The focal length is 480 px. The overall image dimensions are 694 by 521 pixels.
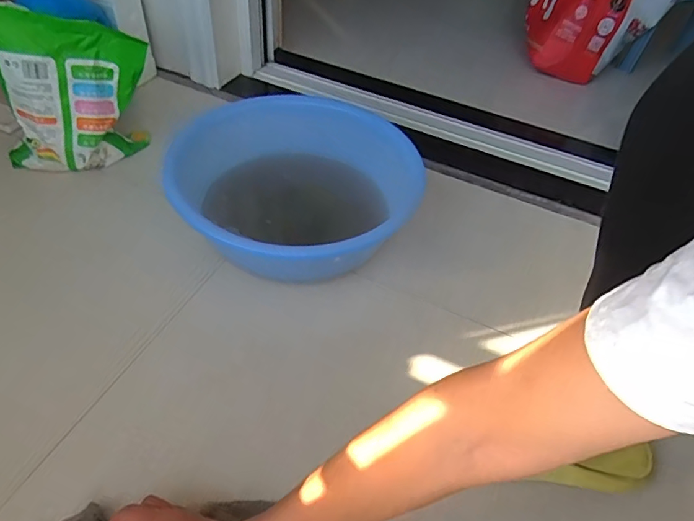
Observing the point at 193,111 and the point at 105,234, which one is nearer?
the point at 105,234

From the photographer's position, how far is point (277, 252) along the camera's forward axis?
0.587 meters

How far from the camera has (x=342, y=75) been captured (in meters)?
1.158

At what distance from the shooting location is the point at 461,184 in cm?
92.2

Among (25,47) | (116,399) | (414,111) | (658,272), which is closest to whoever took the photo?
(658,272)

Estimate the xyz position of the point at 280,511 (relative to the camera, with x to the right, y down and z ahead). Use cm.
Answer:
(-5.1, 19.1, 36.8)

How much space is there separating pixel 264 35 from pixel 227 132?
1.522ft

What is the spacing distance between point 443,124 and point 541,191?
26.1 cm

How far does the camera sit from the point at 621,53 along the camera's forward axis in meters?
1.290

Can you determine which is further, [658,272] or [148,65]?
[148,65]

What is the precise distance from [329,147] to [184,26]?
1.559 feet

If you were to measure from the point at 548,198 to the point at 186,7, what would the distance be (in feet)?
2.656

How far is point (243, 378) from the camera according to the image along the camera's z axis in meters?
0.611

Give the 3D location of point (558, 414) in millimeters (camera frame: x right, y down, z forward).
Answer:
(107, 78, 245)

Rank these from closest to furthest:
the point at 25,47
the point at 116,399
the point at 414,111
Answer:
1. the point at 116,399
2. the point at 25,47
3. the point at 414,111

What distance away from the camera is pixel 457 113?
1.080 m

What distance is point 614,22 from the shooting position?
45.79 inches

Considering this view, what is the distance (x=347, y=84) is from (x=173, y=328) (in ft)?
2.450

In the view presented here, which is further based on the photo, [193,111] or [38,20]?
[193,111]

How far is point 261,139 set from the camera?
805 mm

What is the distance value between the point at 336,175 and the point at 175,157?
0.844 ft

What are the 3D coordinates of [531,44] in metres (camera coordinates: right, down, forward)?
(0.473, -0.554, 1.238)

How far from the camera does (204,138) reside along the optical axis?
77.4 centimetres
